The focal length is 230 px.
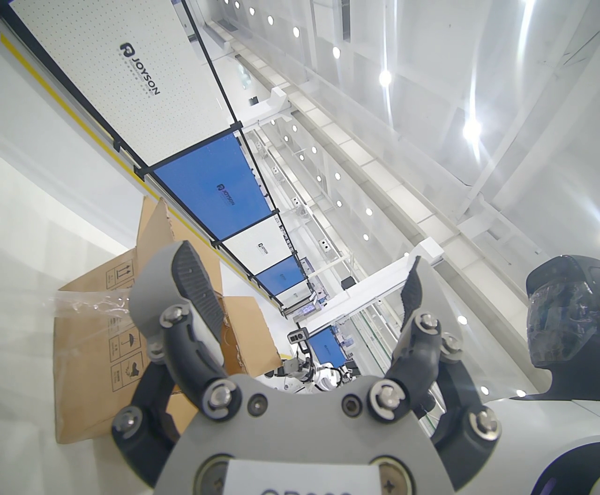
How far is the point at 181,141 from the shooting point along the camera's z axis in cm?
224.1

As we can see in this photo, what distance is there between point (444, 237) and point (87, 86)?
775.4cm

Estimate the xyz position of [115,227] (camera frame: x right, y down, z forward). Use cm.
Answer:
(-135.5, -14.2, 152.9)

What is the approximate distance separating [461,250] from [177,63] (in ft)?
24.320

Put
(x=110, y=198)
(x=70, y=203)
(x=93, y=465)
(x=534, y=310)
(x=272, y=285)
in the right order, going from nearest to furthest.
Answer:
(x=93, y=465), (x=534, y=310), (x=70, y=203), (x=110, y=198), (x=272, y=285)

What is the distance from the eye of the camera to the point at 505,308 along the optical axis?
564.0 centimetres

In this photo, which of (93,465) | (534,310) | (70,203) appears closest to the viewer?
(93,465)

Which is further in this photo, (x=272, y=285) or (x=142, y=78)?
(x=272, y=285)

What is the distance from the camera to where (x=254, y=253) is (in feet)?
14.051

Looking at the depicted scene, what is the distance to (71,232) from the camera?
0.438 metres

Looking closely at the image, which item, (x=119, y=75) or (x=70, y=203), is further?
(x=119, y=75)

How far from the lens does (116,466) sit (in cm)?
29.5

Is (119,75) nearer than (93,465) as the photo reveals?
No

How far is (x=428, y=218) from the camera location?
6.882m

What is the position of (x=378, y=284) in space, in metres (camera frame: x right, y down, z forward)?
(2.303, 1.165, 7.097)

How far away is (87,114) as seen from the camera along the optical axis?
5.828 ft

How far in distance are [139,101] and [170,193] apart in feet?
3.309

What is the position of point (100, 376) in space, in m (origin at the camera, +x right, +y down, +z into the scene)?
(-0.260, 0.163, 0.264)

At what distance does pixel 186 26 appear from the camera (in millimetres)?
1744

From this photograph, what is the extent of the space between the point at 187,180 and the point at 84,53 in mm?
1325

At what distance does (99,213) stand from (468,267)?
7650 millimetres

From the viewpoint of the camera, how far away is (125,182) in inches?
76.78

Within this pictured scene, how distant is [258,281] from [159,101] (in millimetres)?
3870
